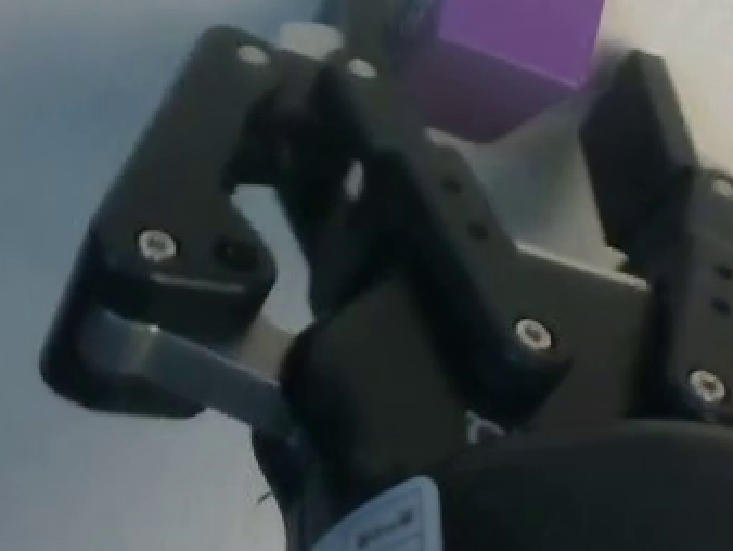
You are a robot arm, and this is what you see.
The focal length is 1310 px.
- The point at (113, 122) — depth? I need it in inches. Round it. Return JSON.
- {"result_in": 11}
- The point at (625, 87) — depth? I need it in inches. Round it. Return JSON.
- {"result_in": 10}
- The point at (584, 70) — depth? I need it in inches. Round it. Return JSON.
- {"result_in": 9}
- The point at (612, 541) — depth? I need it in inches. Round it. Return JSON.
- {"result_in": 4}
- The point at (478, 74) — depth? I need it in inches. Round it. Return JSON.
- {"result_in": 9}
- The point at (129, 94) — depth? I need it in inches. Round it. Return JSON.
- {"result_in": 10}
